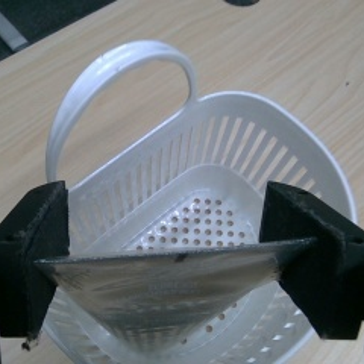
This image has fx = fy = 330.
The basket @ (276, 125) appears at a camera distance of 8in.
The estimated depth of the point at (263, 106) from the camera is 8in.
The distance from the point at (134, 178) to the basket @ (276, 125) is 3in.
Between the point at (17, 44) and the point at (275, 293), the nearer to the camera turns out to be the point at (275, 293).
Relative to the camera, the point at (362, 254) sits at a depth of 3in.
